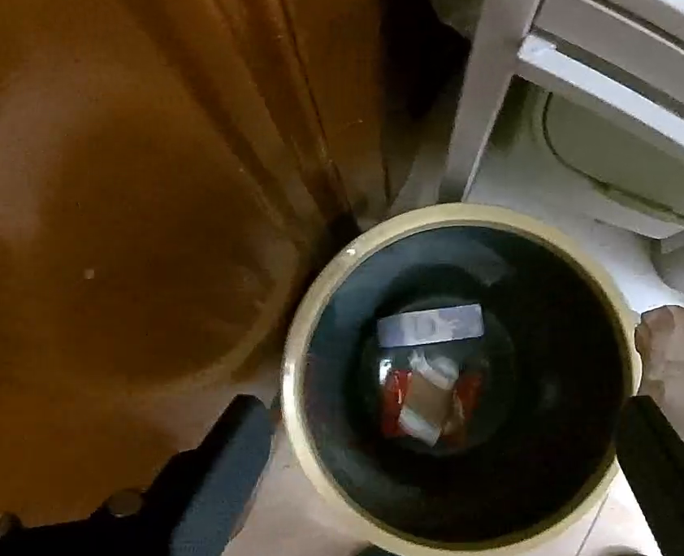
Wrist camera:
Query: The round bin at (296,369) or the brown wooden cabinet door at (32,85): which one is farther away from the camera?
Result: round bin
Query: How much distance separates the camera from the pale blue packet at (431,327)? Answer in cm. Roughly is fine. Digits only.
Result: 46
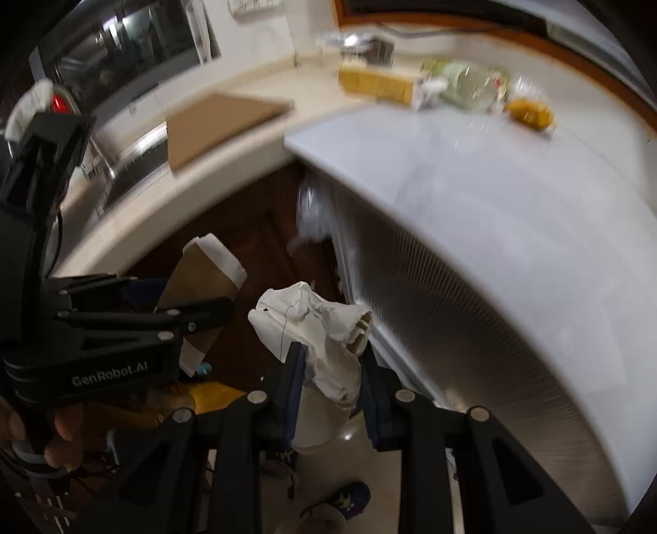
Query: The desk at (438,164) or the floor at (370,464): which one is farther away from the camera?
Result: floor
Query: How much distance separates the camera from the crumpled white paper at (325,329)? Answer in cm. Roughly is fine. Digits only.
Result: 12
